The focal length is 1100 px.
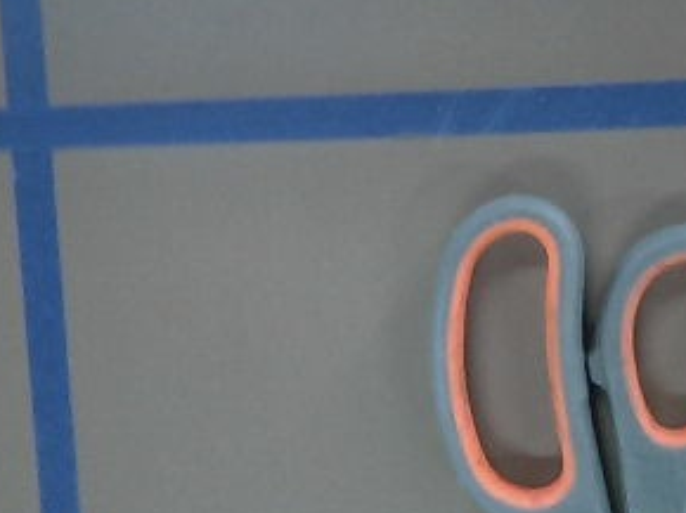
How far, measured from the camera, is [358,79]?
253 mm

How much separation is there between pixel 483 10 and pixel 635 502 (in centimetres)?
11.4

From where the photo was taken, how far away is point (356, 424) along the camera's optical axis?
0.841 ft

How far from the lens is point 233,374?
262 millimetres

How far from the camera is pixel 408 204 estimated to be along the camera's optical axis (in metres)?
0.25

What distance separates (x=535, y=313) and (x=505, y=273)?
1.2 cm

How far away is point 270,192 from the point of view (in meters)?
0.26

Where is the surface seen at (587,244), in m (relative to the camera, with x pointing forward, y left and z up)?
(0.244, -0.055, 0.003)

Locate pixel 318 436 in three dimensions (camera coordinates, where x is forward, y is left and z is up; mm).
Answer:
(258, 6, -42)

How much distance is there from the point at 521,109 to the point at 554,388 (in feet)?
0.21

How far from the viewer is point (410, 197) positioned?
25.2 cm

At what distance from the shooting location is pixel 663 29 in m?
0.24

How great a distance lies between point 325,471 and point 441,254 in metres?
0.06

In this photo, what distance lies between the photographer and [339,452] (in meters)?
0.26

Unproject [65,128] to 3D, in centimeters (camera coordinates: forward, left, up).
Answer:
(26.9, 6.4, 2.9)

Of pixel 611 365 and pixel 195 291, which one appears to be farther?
pixel 195 291

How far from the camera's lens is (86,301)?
270 mm

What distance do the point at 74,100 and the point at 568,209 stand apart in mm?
118

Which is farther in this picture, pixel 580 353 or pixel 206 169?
pixel 206 169
